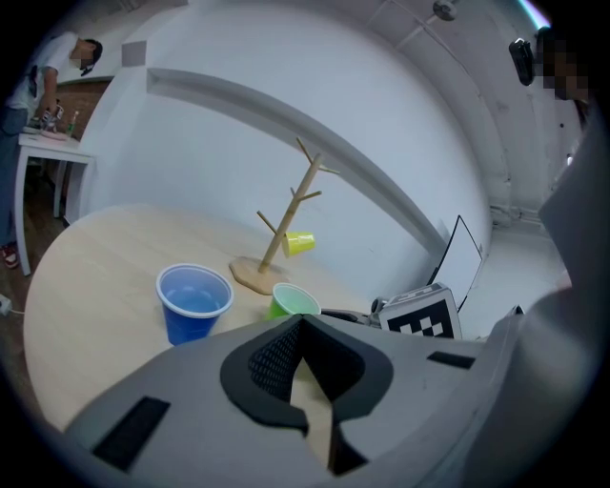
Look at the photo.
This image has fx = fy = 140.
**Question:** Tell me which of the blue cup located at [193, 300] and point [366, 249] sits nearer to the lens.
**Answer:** the blue cup located at [193, 300]

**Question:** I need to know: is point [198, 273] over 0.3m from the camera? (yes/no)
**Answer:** no

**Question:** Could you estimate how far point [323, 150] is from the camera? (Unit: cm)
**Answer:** 87.6cm

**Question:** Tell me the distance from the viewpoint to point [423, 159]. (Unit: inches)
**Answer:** 35.8in

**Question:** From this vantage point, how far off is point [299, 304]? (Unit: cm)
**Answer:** 21.6cm

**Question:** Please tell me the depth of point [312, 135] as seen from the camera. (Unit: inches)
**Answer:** 32.9in

